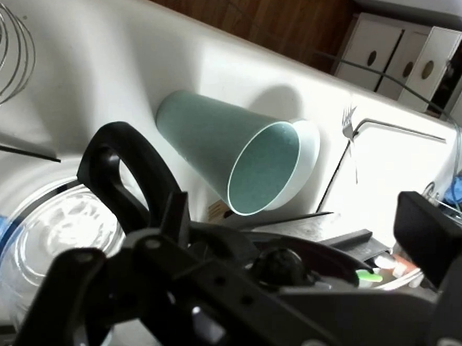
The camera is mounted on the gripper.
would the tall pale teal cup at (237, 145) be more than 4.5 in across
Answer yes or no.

no

